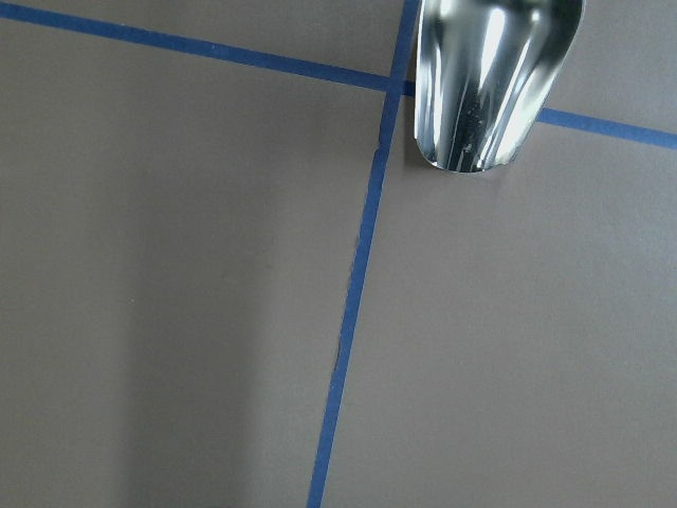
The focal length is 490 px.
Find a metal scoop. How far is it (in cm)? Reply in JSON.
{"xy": [515, 42], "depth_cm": 30.3}
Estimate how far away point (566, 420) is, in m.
0.35
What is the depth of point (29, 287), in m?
0.34
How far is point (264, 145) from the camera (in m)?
0.34
